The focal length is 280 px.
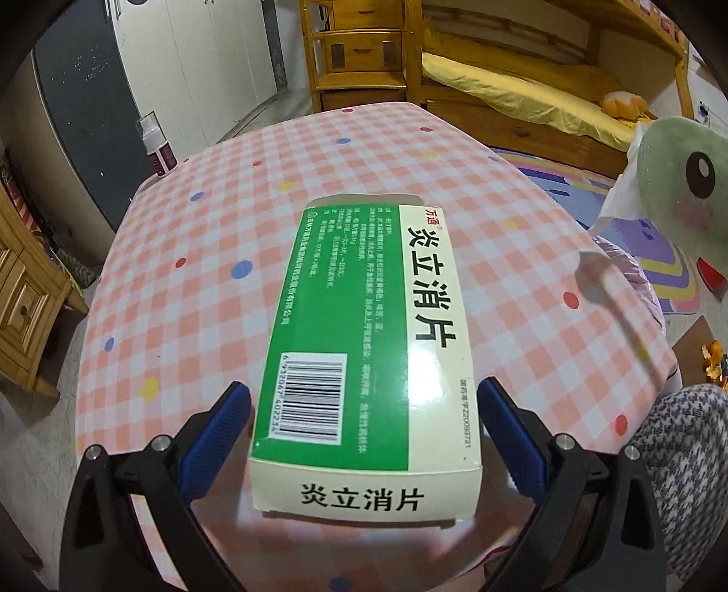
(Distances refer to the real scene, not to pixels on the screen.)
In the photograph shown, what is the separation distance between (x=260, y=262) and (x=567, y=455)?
0.180 m

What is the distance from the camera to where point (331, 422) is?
0.288ft

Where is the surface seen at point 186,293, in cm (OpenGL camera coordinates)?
(-11.6, 1.0, -15.8)

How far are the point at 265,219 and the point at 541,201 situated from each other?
22.7 centimetres

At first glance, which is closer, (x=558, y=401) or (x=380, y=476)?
(x=380, y=476)

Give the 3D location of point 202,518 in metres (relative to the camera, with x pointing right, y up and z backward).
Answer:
(-0.074, -0.097, -0.086)

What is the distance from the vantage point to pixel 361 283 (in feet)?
0.391

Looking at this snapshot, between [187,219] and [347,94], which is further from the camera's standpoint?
[347,94]

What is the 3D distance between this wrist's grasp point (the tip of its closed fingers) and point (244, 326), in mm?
69

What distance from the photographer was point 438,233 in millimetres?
137

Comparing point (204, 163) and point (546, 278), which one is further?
point (204, 163)

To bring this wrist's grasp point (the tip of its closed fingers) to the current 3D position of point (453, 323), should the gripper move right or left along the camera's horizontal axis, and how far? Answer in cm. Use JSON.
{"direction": "right", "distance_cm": 3.6}

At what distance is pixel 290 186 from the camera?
214 millimetres

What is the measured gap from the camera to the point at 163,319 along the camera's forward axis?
148 millimetres

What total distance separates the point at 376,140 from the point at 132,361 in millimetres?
292

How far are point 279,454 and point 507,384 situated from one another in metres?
0.102

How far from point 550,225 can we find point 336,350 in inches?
7.41

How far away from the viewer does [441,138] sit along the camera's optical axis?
0.844ft

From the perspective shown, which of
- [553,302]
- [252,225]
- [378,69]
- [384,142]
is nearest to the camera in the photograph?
[553,302]

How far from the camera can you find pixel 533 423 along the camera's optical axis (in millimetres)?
73

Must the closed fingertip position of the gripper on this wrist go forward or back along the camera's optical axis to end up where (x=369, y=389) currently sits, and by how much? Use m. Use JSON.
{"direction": "back", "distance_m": 0.037}

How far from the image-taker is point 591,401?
0.104m

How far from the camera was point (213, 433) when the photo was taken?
77 millimetres

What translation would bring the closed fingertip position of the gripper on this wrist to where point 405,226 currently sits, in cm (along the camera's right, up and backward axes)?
(2.2, 7.7, -0.9)

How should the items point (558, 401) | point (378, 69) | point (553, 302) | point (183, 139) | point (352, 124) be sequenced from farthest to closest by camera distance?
point (378, 69) → point (183, 139) → point (352, 124) → point (553, 302) → point (558, 401)

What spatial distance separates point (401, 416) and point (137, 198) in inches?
15.72

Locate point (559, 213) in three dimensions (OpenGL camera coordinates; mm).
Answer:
(168, 81, -186)
